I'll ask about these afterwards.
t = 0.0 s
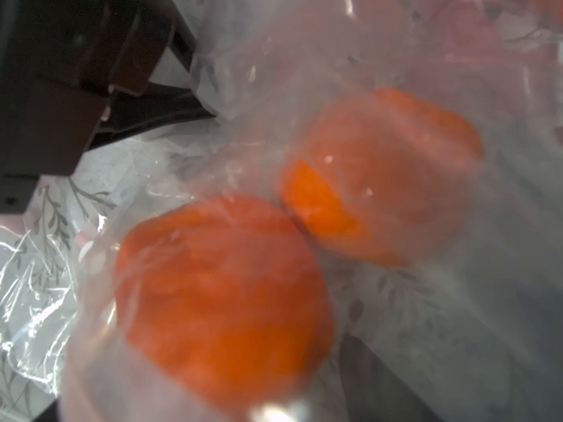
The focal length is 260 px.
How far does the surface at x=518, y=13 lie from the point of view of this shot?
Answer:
167 millimeters.
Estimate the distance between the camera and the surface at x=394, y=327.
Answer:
133 millimeters.
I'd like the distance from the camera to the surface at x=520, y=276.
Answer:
141 millimeters.
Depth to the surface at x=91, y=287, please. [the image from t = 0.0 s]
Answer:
124 millimeters.
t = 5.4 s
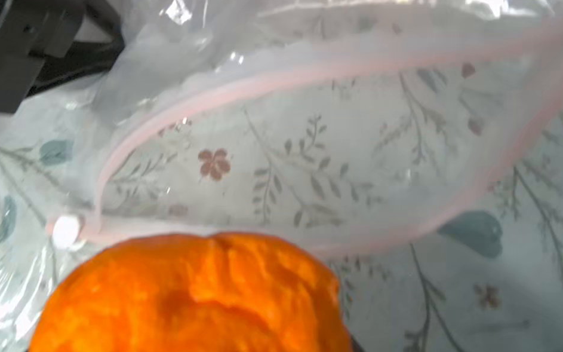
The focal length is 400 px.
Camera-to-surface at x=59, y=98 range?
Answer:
207 millimeters.
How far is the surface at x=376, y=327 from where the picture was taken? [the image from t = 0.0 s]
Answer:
133 millimeters.
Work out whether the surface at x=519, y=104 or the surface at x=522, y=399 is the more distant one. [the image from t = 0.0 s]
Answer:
The surface at x=519, y=104.
